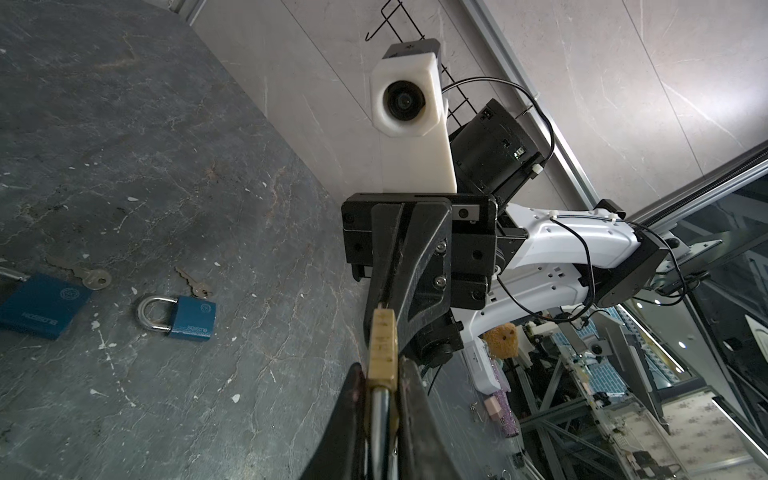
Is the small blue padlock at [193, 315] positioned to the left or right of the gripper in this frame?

I'm going with left.

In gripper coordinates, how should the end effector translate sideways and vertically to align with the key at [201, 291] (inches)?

The sideways and vertical offset from the gripper's axis to the key at [201, 291] is 7.7 inches left and 4.0 inches down.

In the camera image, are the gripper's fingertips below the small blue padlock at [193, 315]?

Yes.

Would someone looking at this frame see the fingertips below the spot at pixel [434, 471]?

No.

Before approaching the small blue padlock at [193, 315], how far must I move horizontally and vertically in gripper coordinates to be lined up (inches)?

It's 7.2 inches left and 4.0 inches down in the gripper's frame.

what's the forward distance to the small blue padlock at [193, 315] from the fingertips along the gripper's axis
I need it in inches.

Roughly 5.5 inches ahead of the tips.

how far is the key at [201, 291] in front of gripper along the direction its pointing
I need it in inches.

The key at [201, 291]: 6.9 inches.

